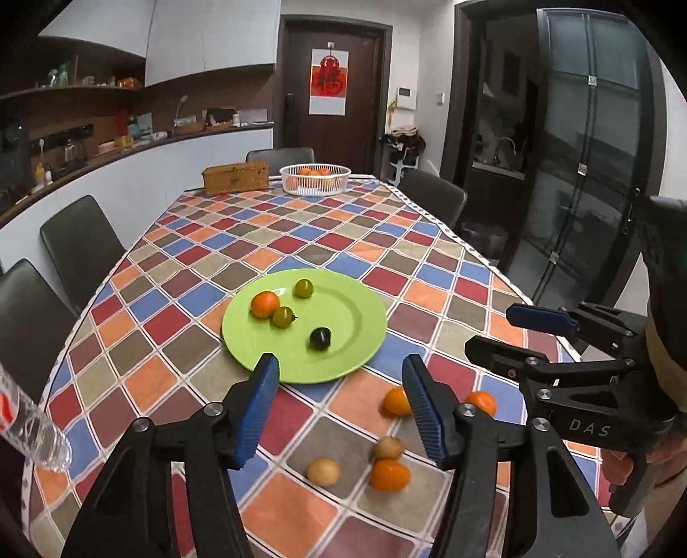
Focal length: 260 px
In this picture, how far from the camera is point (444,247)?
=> 23.3 in.
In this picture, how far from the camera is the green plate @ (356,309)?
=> 14.9 in.
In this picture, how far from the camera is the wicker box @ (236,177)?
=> 33.8 in.
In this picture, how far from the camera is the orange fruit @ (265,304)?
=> 13.5 in.
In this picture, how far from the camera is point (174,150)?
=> 57.6 in.
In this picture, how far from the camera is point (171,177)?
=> 62.0 in.
